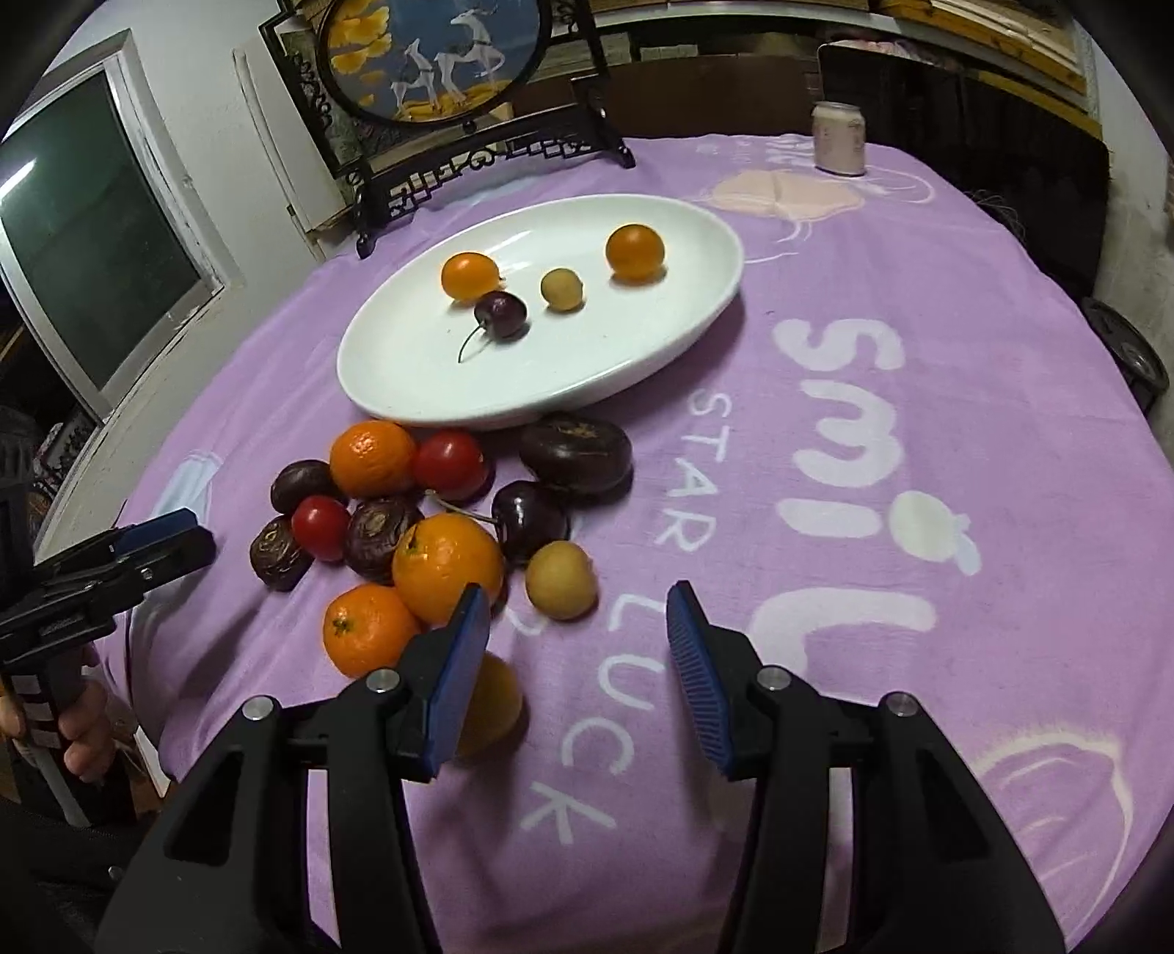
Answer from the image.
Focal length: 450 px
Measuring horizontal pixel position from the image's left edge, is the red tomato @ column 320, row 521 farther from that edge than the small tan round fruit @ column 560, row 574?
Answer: no
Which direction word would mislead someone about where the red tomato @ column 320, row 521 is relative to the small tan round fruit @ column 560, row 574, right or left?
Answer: right
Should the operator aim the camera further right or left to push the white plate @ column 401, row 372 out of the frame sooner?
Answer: right
